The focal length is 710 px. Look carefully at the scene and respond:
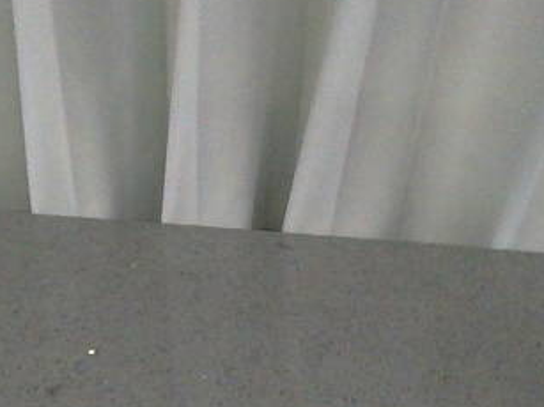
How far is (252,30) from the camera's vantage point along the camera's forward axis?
0.593 m

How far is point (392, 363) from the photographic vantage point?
0.526 m

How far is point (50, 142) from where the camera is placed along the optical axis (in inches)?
25.43

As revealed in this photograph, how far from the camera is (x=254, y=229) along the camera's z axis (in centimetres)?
72.3

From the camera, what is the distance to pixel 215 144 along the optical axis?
2.110 ft

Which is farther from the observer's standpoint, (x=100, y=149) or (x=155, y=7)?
(x=100, y=149)

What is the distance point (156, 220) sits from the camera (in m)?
0.730

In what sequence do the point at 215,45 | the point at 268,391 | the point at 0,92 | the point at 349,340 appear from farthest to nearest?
the point at 0,92 > the point at 215,45 > the point at 349,340 > the point at 268,391

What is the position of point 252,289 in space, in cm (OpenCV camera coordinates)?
(-1.7, 7.4, 60.4)

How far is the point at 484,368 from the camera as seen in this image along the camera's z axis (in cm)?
52.9

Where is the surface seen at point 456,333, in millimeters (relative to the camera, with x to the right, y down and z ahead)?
(145, 104, 568)

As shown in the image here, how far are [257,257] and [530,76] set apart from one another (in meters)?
0.277

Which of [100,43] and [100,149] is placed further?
[100,149]

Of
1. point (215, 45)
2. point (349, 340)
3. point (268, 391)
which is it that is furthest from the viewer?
point (215, 45)

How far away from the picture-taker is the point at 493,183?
675 mm

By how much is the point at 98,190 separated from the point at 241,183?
0.142 meters

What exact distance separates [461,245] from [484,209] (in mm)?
41

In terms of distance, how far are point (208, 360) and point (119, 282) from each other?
12.8cm

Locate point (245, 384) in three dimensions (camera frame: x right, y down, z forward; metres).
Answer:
(-0.019, 0.128, 0.490)

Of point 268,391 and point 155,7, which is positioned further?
point 155,7

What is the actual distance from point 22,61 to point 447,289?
0.418 meters

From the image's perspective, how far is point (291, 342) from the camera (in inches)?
21.26

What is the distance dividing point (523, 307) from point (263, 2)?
1.093ft
